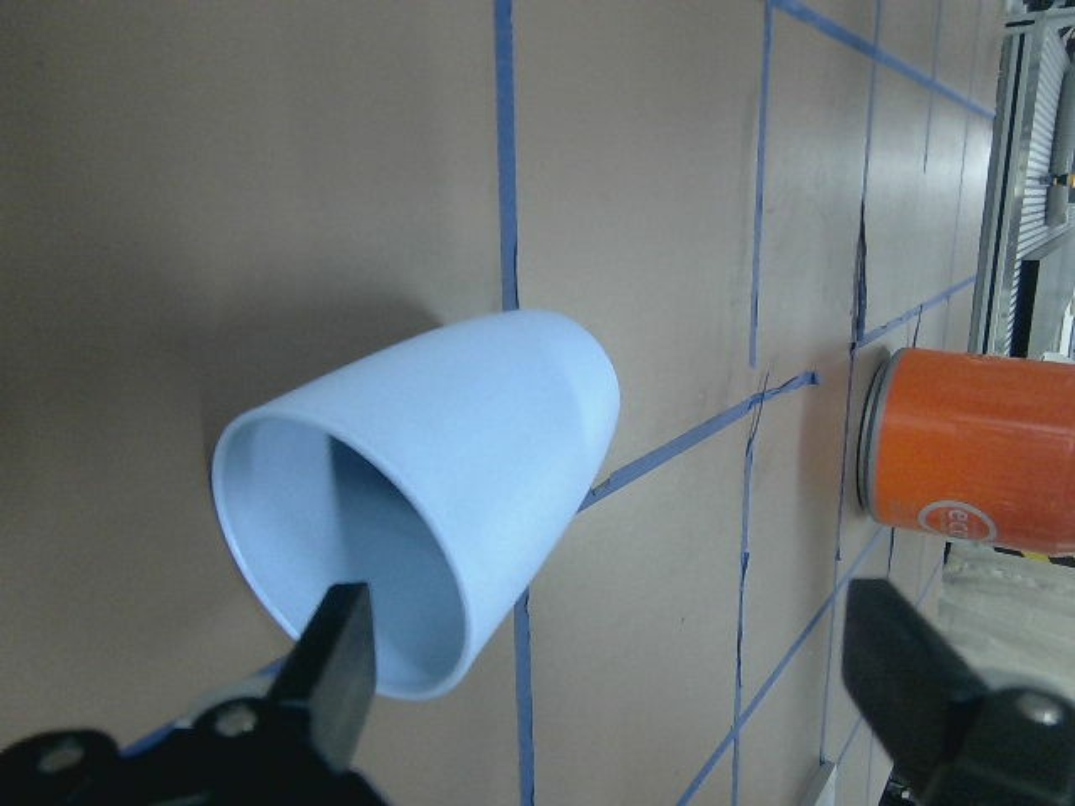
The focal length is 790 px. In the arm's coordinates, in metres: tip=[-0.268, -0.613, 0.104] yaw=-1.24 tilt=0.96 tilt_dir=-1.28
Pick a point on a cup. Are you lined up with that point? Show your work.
Cup: at (424, 474)
Going straight down, the gripper lands at: (494, 554)
Offset right in the image ≈ -0.014 m
Offset up in the image ≈ 0.022 m
Image right, in the arm's axes = (cos(yaw), sin(yaw)) = (cos(-1.24), sin(-1.24)) = (0.325, -0.946)
Image up, in the arm's axes = (-sin(yaw), cos(yaw)) = (0.946, 0.325)
Move = offset right × image right + offset up × image up = -0.014 × (0.325, -0.946) + 0.022 × (0.946, 0.325) = (0.016, 0.020) m
Goal = tip + move = (-0.268, -0.613) + (0.016, 0.020) = (-0.252, -0.593) m
Length of the move = √(0.016² + 0.020²) = 0.026 m
Lined up (within 0.02 m)? 0.026 ≥ 0.02, so no
